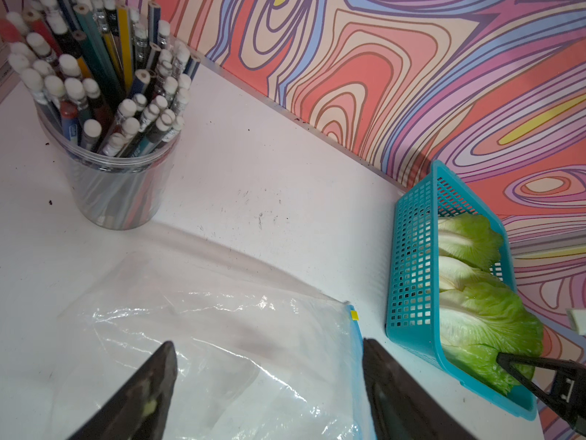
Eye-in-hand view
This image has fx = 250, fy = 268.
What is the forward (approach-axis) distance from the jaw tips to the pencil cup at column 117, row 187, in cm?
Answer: 11.8 cm
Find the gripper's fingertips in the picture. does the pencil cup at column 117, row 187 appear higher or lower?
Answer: Higher
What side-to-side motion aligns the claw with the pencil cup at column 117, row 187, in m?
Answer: Left 0.117 m
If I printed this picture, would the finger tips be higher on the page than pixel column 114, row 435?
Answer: Yes
